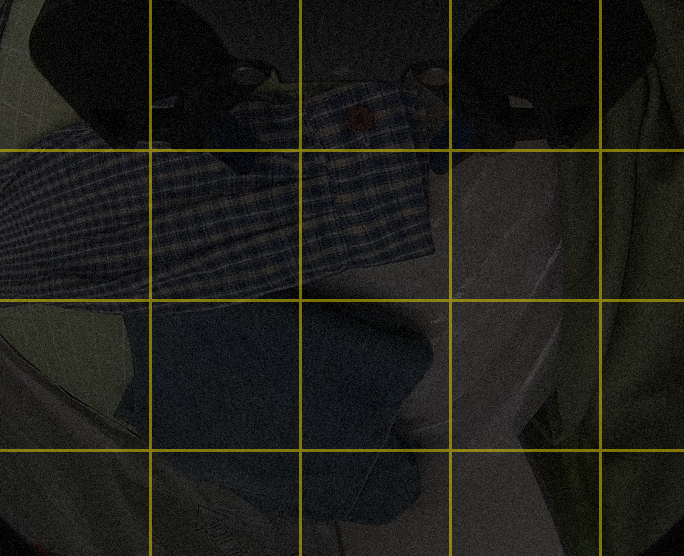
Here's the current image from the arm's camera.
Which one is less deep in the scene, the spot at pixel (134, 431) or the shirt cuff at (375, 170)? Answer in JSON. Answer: {"answer": "shirt cuff at (375, 170)"}
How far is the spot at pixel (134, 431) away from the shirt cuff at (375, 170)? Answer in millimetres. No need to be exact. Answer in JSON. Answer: {"answer_mm": 510}
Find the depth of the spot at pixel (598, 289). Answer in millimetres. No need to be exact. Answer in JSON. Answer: {"answer_mm": 143}
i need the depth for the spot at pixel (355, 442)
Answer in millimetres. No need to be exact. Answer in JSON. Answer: {"answer_mm": 240}
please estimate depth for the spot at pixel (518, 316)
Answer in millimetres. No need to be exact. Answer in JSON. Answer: {"answer_mm": 219}
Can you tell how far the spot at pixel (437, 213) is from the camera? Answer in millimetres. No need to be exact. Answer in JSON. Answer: {"answer_mm": 180}
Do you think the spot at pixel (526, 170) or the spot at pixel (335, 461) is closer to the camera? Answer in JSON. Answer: {"answer": "spot at pixel (526, 170)"}
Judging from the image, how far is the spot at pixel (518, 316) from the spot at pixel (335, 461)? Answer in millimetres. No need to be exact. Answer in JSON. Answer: {"answer_mm": 208}
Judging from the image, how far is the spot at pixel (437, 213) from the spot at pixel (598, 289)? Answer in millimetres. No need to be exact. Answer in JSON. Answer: {"answer_mm": 113}
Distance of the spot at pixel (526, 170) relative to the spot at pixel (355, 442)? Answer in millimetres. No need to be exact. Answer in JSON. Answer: {"answer_mm": 251}
